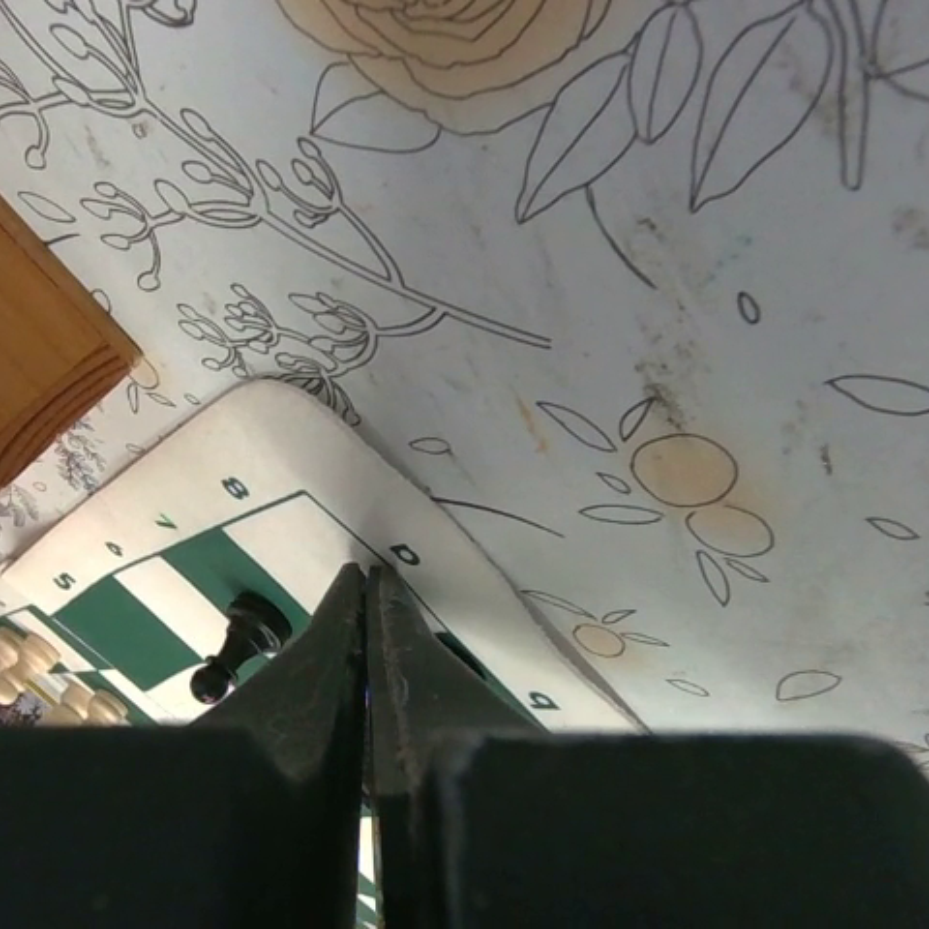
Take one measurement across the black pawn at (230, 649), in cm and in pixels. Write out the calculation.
Real size ≈ 2.5 cm
Edges: (190, 690), (273, 607)
Size in pixels = √((273 − 190)² + (690 − 607)²) = 117 px
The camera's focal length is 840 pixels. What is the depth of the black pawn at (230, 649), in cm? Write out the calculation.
Distance from the camera = focal length × real size ÷ size in pixels = 840 × 2.5 ÷ 117 = 17.9 cm
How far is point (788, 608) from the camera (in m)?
0.103
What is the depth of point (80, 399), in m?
0.134
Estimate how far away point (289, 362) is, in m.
0.122
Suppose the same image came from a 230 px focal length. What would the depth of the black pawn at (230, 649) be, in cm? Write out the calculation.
Distance from the camera = focal length × real size ÷ size in pixels = 230 × 2.5 ÷ 117 = 4.9 cm
